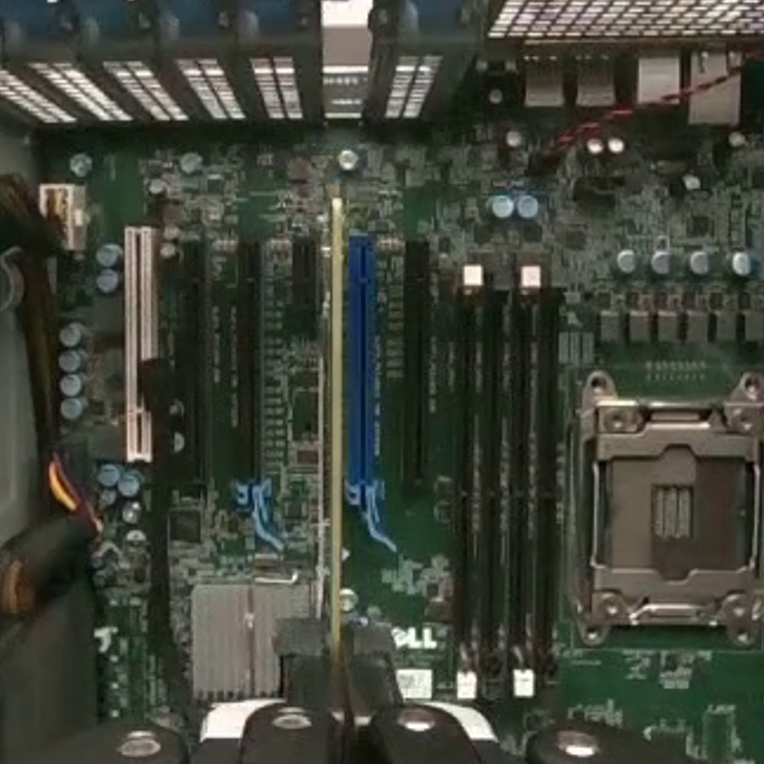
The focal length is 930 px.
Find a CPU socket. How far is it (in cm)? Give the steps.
Pixel: (677, 491)
Endpoints: (676, 622), (679, 401)
Apparent size = √((679 - 676)² + (622 - 401)²) = 221 px
Physical size ≈ 8.3 cm
Distance = focal length · physical size / apparent size = 930 · 8.3 / 221 = 34.9 cm
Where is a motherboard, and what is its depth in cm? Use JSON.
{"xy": [536, 394], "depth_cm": 34.5}
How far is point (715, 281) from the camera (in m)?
0.340
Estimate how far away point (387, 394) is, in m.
0.349
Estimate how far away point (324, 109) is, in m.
0.320
